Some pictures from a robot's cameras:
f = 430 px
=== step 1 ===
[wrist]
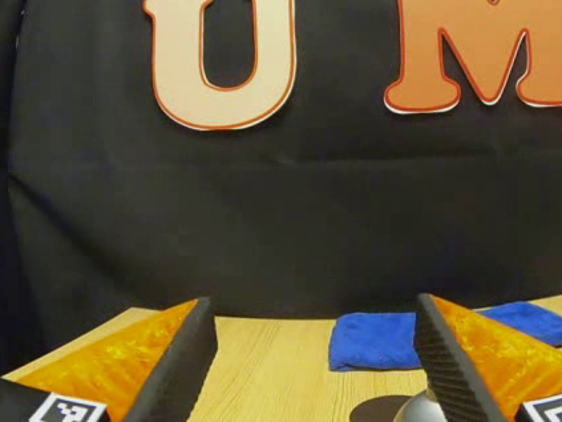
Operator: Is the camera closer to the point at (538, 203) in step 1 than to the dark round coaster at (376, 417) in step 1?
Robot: no
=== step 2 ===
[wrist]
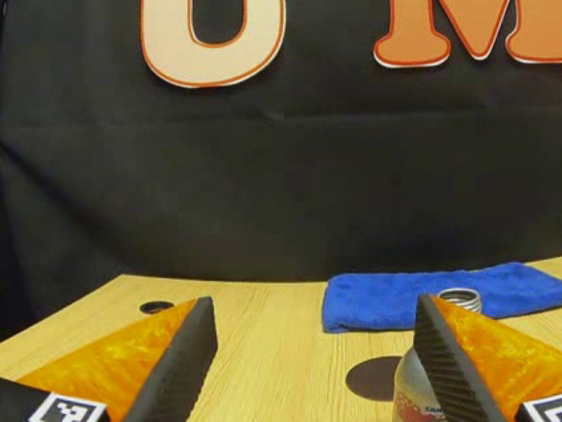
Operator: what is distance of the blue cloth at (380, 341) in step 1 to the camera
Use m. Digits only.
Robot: 0.508
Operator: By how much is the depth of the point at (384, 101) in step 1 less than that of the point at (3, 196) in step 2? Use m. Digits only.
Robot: 0.107
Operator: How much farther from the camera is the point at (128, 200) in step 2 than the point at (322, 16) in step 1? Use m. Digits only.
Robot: 0.092
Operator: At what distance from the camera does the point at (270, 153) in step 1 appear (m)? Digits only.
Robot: 0.596
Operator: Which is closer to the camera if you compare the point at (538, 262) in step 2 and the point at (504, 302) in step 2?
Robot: point at (504, 302) in step 2
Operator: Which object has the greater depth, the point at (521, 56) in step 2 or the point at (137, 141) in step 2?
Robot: point at (137, 141) in step 2
